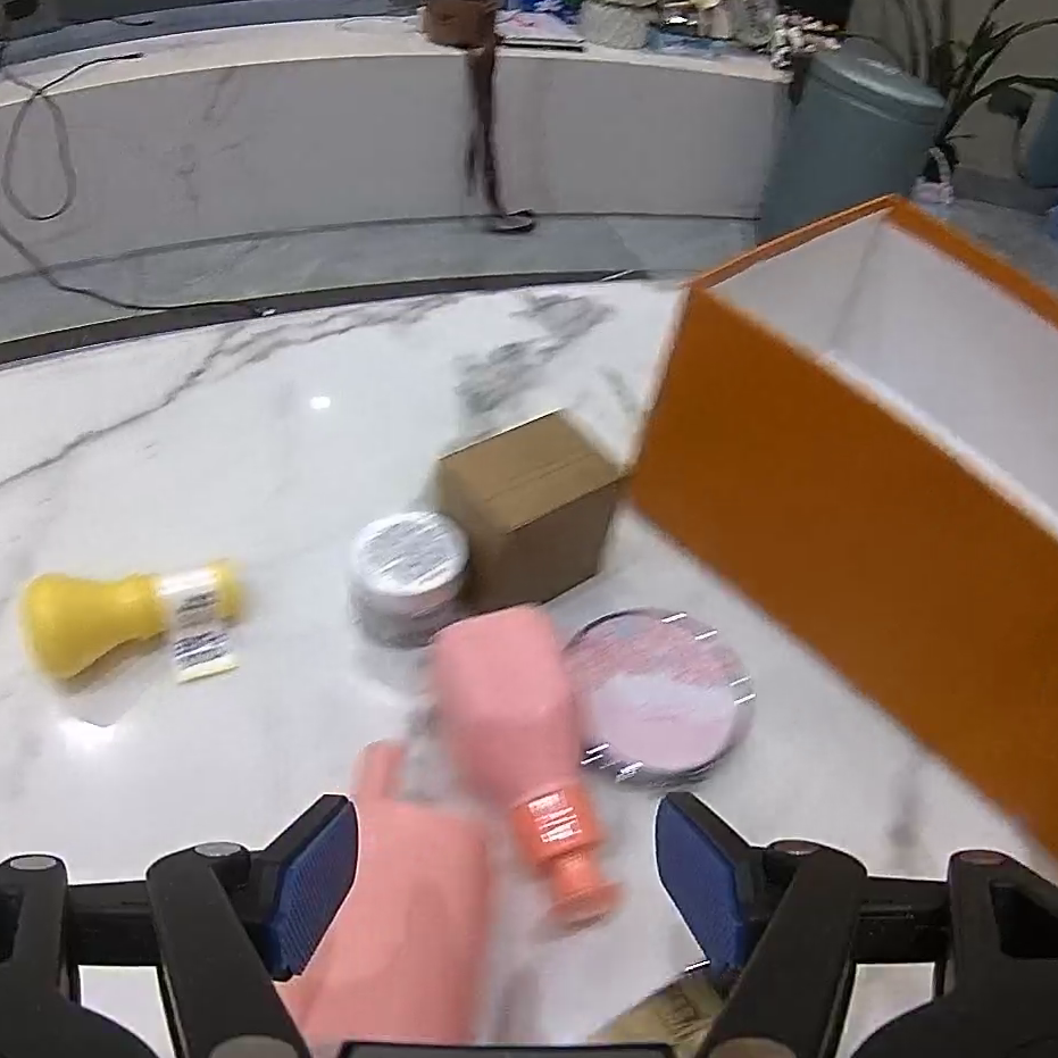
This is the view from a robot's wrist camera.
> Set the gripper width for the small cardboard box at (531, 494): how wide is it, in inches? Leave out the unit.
2.3
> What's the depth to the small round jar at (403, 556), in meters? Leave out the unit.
0.298
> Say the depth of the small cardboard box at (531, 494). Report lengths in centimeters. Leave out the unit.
29.0
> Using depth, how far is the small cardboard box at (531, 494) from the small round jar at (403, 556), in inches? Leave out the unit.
2.0
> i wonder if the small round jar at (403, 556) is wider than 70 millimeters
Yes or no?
no
